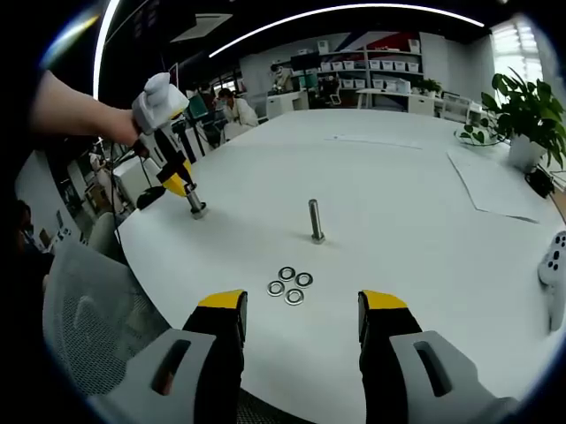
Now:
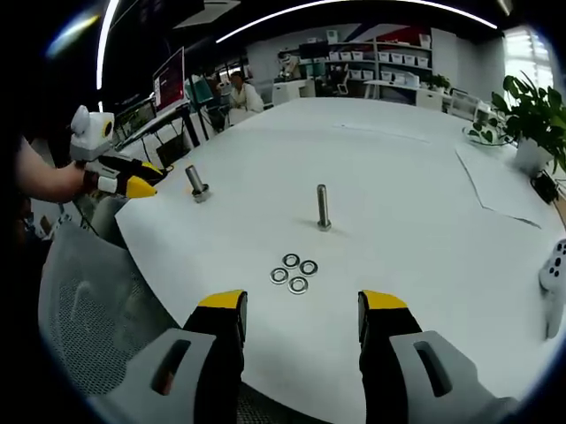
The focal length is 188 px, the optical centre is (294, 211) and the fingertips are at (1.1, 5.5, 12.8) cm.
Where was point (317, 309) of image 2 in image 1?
[314, 318]
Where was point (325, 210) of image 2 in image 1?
[318, 224]
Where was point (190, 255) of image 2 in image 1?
[189, 271]
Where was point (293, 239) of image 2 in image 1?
[288, 253]
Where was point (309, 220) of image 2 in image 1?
[303, 234]
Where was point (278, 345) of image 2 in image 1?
[277, 353]
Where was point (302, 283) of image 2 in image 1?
[297, 295]
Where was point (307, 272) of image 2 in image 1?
[302, 284]
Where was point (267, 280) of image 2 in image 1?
[264, 292]
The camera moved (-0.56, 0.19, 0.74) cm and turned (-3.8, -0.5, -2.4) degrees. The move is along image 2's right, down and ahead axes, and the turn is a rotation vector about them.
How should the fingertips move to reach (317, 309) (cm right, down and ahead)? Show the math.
In image 1: (314, 318)
Lens distortion: too large to triangulate
Estimated depth ≈ 15.6 cm
Right of the camera ≈ 2.1 cm
Down from the camera ≈ 9.1 cm
Offset = (right, down, depth) - fingertips = (2.1, 9.1, 15.6) - (1.1, 5.5, 12.8) = (1.0, 3.6, 2.8) cm
If I closed now, would that point be between the fingertips? no
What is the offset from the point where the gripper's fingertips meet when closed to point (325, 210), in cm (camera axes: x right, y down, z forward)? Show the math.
In image 1: (318, 224)
Lens distortion: small
With the camera's turn undone = (318, 224) rotated by (3.8, 0.5, 2.4) degrees = (319, 213)
Shift in x = 319 - 325 = -6 px, too small to triangulate
Estimated depth ≈ 21.1 cm
Right of the camera = (x - centre x) × depth / focal length = (325 - 294) × 21.1 / 188 = 3.5 cm
Down from the camera = (y - centre y) × depth / focal length = (210 - 211) × 21.1 / 188 = -0.1 cm
Offset = (right, down, depth) - fingertips = (3.5, -0.1, 21.1) - (1.1, 5.5, 12.8) = (2.4, -5.6, 8.3) cm
If I closed now, would that point be between the fingertips? no
